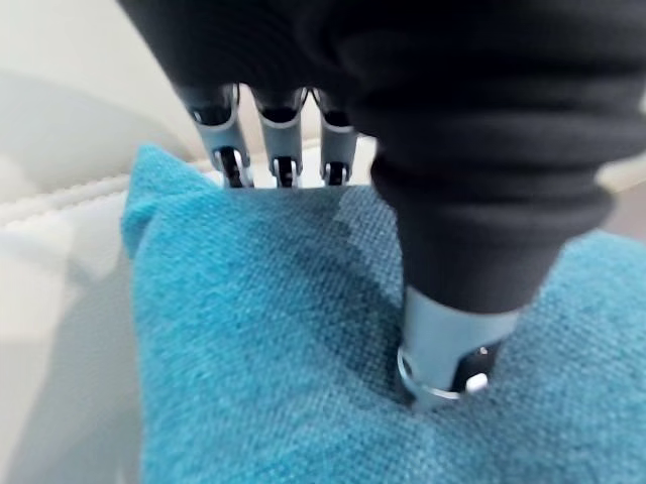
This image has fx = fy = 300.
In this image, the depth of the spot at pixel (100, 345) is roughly 13.4 cm.
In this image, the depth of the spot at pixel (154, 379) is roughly 9.8 cm.
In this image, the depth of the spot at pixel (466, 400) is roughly 8.9 cm.
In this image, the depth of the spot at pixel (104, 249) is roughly 15.3 cm.
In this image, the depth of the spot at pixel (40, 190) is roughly 15.8 cm.
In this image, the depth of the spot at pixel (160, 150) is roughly 16.5 cm.
